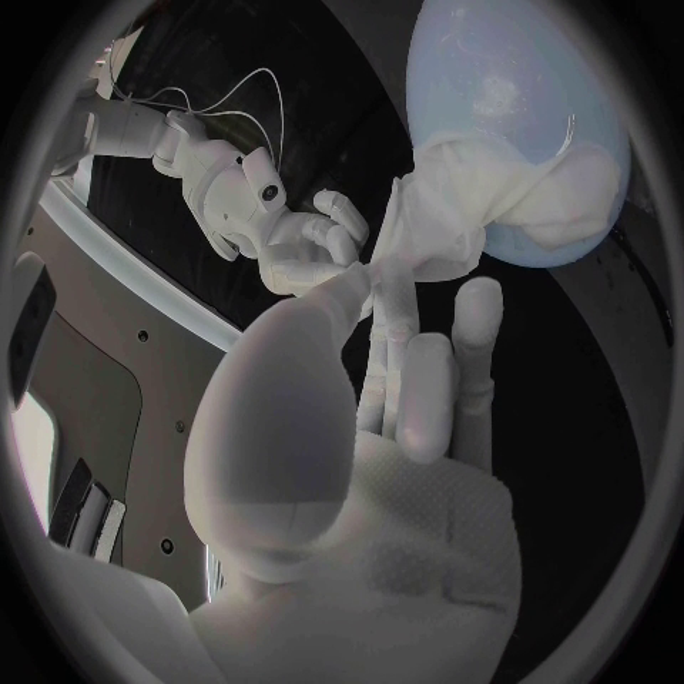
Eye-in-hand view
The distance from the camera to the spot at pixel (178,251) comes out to 103.4cm.
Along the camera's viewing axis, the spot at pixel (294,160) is 83.6cm out.
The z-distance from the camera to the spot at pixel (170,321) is 112.7cm.
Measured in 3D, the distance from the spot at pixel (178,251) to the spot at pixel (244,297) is 61.9cm.
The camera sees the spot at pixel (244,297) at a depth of 149.6cm.
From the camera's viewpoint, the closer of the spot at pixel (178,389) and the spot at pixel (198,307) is the spot at pixel (178,389).
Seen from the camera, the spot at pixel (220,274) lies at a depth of 127.6cm.
